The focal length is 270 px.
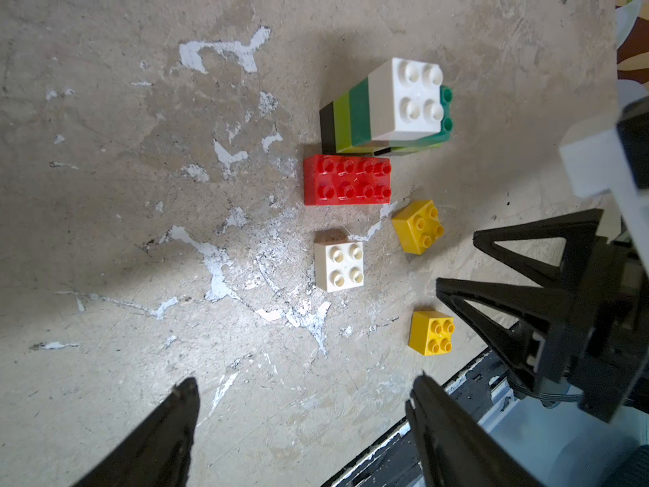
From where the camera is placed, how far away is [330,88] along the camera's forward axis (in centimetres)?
20.1

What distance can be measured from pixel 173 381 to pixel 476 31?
0.377 m

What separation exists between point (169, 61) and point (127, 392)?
0.598 feet

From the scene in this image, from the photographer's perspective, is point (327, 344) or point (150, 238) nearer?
point (150, 238)

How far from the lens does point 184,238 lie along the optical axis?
0.163 meters

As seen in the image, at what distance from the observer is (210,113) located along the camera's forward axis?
0.537 feet

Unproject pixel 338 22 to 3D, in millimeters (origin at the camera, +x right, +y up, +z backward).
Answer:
(10, 152, -199)

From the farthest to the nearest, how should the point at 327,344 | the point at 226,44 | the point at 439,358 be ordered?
1. the point at 439,358
2. the point at 327,344
3. the point at 226,44

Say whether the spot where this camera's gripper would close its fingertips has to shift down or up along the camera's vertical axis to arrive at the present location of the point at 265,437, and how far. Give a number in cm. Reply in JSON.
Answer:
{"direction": "down", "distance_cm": 8.5}

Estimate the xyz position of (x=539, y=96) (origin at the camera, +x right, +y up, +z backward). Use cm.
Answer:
(24.9, 16.0, -32.7)

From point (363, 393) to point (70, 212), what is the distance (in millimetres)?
241

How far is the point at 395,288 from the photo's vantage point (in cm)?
24.9

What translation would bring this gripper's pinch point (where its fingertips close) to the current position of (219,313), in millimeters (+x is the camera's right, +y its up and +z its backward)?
(-65, 6, -82)

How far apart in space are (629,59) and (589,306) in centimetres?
55.9

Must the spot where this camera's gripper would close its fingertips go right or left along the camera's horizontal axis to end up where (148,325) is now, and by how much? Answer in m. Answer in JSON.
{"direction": "left", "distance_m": 0.100}

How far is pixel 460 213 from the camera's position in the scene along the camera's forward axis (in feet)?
0.919

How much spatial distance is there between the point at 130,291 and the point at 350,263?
140 mm

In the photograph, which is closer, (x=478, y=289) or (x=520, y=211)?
(x=478, y=289)

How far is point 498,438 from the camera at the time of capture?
13.48 inches

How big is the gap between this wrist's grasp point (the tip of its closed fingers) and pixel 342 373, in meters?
0.145

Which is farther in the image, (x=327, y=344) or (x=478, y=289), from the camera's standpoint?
(x=327, y=344)

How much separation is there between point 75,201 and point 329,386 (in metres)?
0.207

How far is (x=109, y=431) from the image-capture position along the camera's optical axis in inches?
6.06

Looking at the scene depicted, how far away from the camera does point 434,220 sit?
237 mm

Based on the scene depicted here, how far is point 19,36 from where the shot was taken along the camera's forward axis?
121 millimetres

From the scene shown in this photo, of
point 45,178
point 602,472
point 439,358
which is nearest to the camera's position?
point 45,178

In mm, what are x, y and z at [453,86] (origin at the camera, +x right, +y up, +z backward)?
(120, 137, -260)
